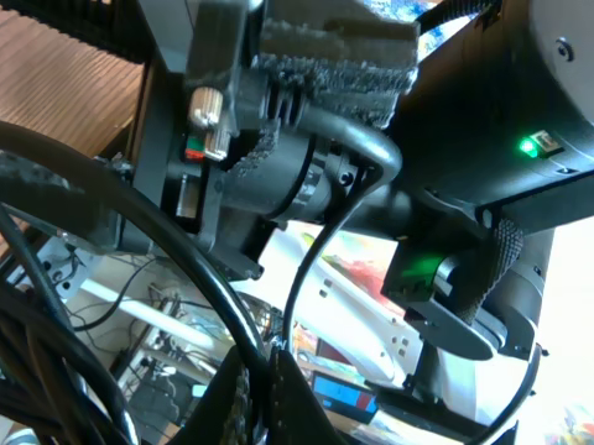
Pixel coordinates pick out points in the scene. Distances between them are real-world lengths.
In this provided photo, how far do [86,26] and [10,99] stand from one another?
0.158 m

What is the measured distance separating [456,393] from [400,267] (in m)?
0.219

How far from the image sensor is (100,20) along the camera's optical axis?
0.152 metres

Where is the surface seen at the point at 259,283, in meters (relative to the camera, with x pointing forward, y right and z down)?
(0.315, -0.030, 0.048)

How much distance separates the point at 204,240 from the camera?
0.407ft

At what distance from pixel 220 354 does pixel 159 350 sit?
127.1 centimetres

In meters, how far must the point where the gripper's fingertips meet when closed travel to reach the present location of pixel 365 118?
0.067

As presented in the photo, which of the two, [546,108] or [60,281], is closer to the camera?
[546,108]

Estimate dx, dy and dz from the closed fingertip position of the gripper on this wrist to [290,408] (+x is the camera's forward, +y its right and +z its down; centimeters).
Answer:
(-3.1, 0.7, -0.4)

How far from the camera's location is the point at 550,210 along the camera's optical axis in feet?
0.469

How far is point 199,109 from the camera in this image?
0.294 feet

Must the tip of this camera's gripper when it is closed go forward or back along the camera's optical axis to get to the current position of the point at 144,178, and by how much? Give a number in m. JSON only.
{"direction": "forward", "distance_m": 0.019}

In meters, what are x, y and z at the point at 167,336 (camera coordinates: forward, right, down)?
(2.648, -0.873, 0.772)

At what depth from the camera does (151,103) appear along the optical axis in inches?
4.60

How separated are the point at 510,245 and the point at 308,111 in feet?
0.336

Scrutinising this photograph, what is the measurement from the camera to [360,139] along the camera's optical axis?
0.112 meters

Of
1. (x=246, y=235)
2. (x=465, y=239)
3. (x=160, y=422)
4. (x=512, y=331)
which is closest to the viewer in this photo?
(x=465, y=239)

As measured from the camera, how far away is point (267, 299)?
0.321 m

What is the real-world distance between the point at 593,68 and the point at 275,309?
272mm

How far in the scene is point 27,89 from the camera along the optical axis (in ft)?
0.881

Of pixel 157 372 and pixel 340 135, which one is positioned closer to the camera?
pixel 340 135

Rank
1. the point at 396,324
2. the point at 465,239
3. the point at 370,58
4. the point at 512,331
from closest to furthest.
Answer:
the point at 370,58 → the point at 465,239 → the point at 512,331 → the point at 396,324

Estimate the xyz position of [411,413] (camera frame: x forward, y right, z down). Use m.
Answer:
(0.374, 0.104, 0.174)

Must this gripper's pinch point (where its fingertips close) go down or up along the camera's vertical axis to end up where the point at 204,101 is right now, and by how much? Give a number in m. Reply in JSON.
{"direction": "up", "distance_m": 0.061}

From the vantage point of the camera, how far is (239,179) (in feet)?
0.456

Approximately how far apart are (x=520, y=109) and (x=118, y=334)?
87.38 inches

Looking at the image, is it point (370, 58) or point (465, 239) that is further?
point (465, 239)
